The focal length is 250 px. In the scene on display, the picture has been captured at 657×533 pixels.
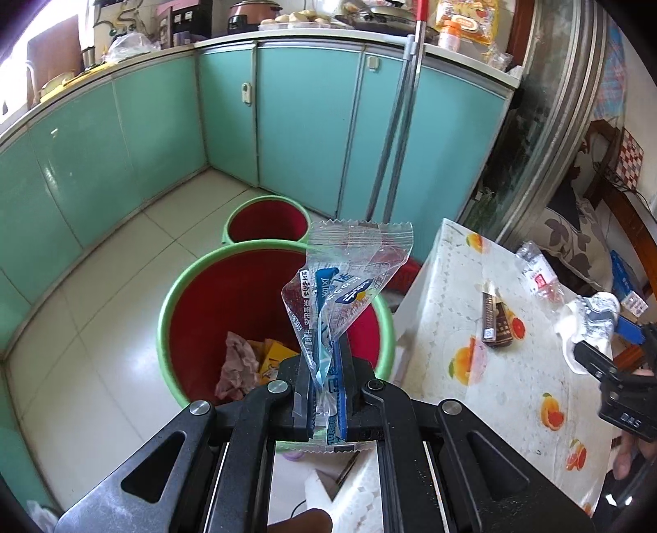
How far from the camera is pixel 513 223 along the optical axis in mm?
409

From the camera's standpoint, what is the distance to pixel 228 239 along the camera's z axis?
0.615 m

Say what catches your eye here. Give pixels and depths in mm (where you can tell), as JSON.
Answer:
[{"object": "yellow packet", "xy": [275, 357]}, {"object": "mop handle", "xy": [391, 135], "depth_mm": 556}, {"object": "large red bin", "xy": [172, 304], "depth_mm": 235}, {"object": "brown packet", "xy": [495, 324], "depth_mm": 267}, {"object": "clear plastic wrapper", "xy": [348, 271]}]

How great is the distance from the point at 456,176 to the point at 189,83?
4.011ft

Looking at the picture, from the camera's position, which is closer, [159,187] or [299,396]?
[299,396]

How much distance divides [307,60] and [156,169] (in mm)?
883

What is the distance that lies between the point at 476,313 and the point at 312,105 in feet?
2.585

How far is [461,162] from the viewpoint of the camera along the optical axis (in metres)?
0.593

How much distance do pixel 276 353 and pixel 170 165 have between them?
119.1cm

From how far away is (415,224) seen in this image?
82.3cm

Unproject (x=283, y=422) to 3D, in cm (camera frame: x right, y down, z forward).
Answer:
(-1.2, 4.7, 6.6)

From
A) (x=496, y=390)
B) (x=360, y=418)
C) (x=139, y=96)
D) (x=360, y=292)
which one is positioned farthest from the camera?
(x=139, y=96)

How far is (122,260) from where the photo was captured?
0.832 meters

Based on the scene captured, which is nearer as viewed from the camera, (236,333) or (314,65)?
(236,333)

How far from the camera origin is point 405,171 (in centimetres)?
71.7

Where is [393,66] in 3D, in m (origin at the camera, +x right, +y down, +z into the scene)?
(0.193, -0.557, 0.506)

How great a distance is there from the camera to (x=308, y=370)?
0.089 m

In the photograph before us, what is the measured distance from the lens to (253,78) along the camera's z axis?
72.8 cm
